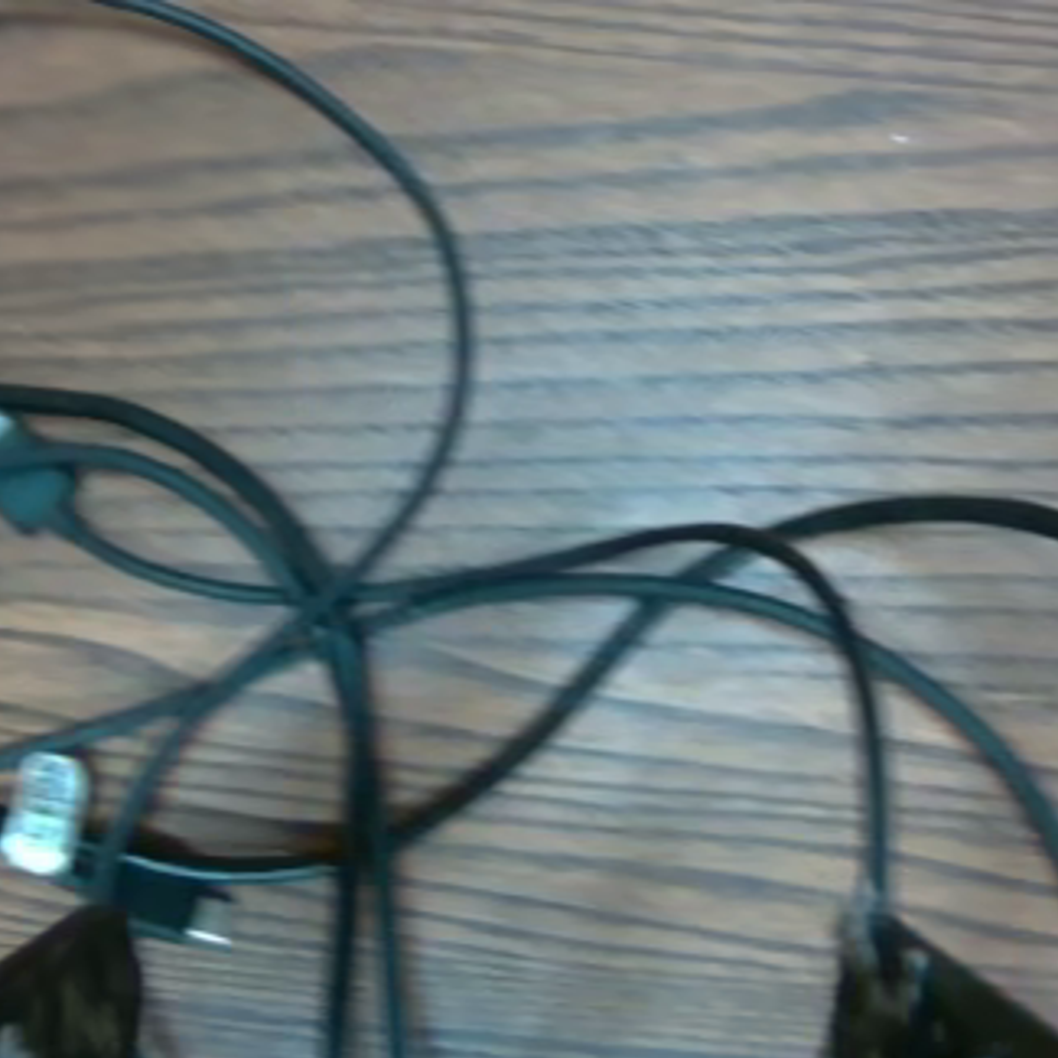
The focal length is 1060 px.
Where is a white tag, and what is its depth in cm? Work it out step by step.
Location: (40, 841)
Opposite edges: (29, 871), (62, 756)
Size in the image = √((62 − 29)² + (871 − 756)²) = 120 px
True size ≈ 2.1 cm
Depth = focal length × true size ÷ size in the image = 1060 × 2.1 ÷ 120 = 18.6 cm
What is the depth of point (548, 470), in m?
0.208
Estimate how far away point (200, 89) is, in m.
0.212
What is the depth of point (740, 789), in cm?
20.5
